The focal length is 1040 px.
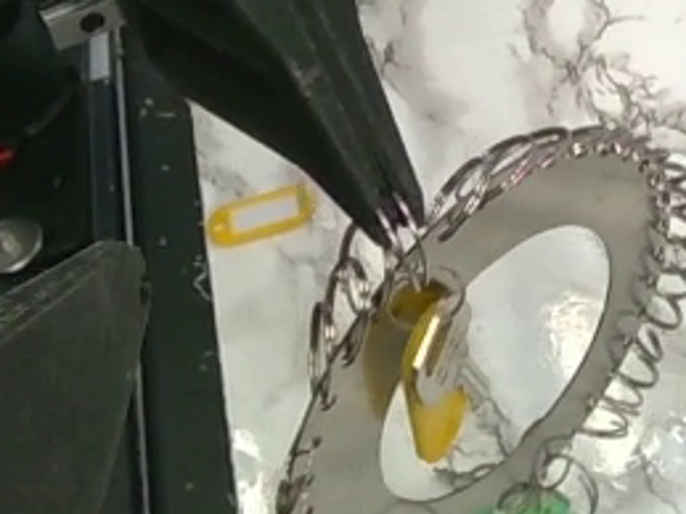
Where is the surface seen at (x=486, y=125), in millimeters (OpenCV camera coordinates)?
(66, -60, 475)

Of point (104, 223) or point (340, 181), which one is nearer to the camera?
point (340, 181)

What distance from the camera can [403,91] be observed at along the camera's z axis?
497 mm

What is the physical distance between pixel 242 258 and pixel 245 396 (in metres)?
0.066

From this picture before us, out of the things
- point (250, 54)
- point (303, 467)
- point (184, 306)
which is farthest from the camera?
point (184, 306)

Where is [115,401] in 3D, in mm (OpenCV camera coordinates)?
(-29, 18, 145)

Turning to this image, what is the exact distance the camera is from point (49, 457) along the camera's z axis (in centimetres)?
12.4

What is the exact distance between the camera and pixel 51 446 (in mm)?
125

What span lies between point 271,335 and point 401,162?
0.776ft

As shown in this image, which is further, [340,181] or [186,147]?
[186,147]

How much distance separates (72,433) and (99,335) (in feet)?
0.044

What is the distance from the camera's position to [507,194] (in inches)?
8.75

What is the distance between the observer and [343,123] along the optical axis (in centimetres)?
21.0

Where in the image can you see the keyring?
[562, 186]

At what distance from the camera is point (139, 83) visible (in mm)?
549

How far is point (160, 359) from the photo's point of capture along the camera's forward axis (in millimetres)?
451

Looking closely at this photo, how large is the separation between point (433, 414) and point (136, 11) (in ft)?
0.373

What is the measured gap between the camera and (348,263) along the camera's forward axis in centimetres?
22.9
